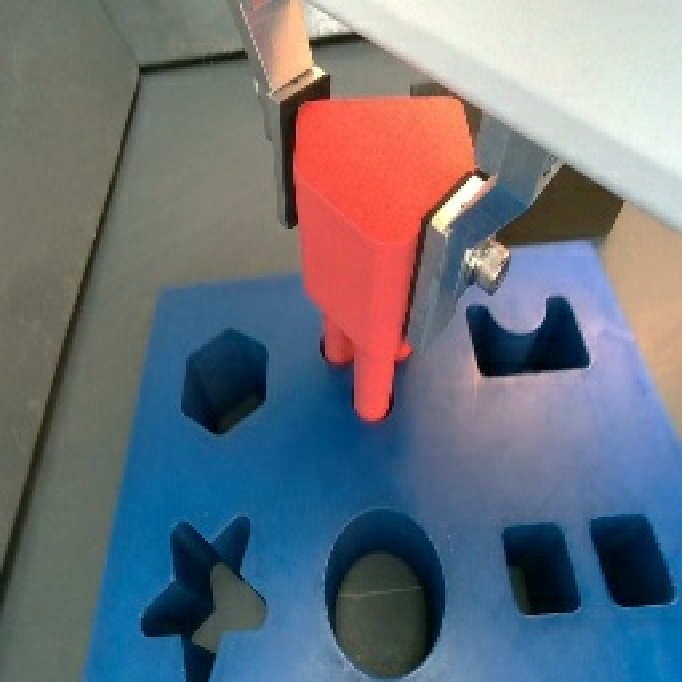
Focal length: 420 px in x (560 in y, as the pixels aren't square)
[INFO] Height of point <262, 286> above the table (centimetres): 4.8
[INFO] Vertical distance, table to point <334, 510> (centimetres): 4.9
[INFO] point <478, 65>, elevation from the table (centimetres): 17.0
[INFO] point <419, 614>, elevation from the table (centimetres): 0.0
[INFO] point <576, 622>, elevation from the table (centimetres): 4.9
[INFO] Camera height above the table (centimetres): 20.8
